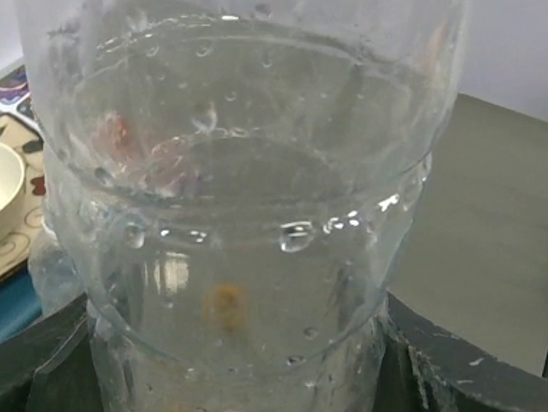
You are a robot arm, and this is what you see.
What is the distance between the camera and point <309, 401>?
108 mm
Need the closer of point <124, 391> and point <499, 255> to the camera.
Point <124, 391>
Who's closer to the camera, point <23, 359> or point <40, 239>?
Point <23, 359>
I'd like the distance from the camera to point <0, 192>.
507 mm
Point <420, 291> is how far from the camera?
546 mm
What is the Euclidean distance between point <40, 239> and point <309, 401>?
258 mm
What distance is there between point <124, 391> and point <23, 359>?
27 mm
